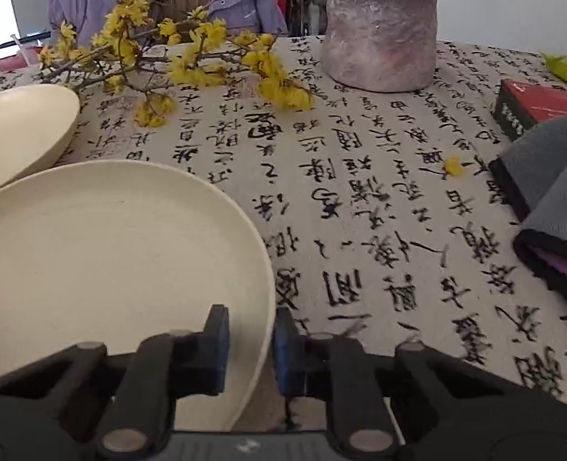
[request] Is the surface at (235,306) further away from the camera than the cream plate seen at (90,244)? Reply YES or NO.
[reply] NO
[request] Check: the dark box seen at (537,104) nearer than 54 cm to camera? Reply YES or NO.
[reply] YES
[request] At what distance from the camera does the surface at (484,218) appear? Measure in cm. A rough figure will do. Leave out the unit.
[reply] 22
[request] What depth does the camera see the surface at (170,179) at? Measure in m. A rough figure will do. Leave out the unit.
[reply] 0.20
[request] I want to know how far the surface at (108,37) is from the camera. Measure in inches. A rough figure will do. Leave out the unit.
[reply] 12
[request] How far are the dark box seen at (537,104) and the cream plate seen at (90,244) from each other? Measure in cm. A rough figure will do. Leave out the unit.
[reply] 32
